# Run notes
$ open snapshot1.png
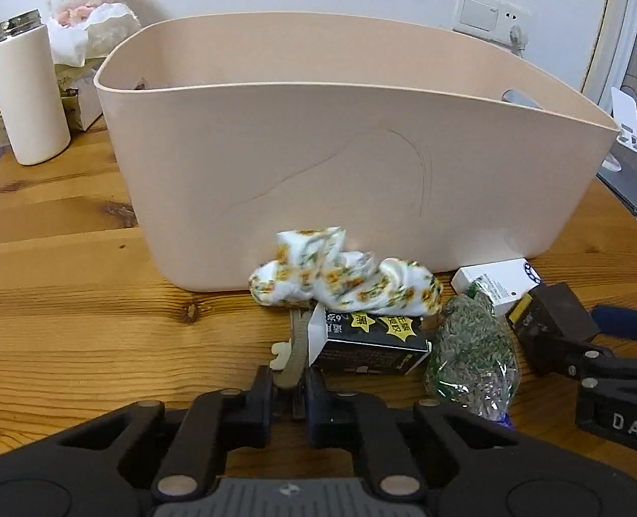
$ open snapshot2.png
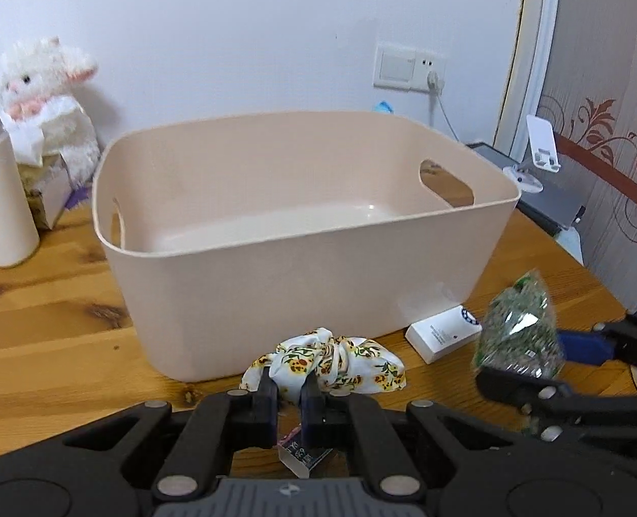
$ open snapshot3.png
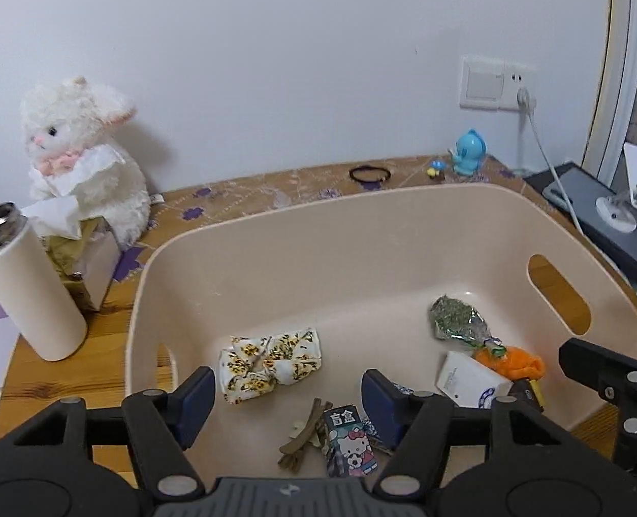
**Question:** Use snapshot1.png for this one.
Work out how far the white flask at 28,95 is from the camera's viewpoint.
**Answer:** 24.4 centimetres.

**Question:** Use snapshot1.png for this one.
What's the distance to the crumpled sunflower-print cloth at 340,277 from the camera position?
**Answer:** 15.0 centimetres.

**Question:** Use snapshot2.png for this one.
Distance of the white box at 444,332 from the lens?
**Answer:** 27.8 centimetres.

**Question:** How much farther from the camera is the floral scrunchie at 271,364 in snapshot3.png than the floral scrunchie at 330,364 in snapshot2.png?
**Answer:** 14.0 centimetres.

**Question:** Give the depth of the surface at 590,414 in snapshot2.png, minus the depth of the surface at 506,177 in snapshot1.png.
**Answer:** -6.1 centimetres.

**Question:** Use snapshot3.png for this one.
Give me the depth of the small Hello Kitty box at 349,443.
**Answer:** 21.3 centimetres.

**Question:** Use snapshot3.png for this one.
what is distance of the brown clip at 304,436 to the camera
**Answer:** 23.8 centimetres.

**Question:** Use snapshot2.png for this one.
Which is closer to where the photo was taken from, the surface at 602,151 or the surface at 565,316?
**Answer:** The surface at 565,316.

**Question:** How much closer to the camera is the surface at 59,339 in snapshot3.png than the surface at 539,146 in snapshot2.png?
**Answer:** 33.7 centimetres.

